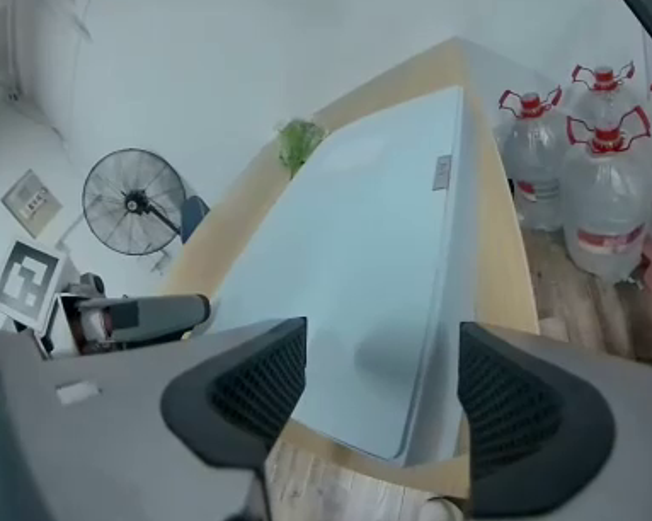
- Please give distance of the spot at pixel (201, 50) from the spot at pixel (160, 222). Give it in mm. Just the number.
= 1353
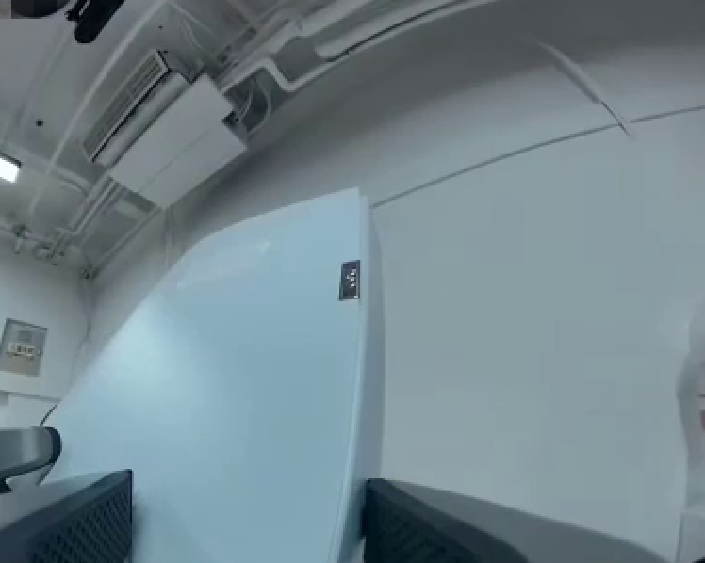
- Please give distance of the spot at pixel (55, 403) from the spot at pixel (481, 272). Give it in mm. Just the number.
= 3464
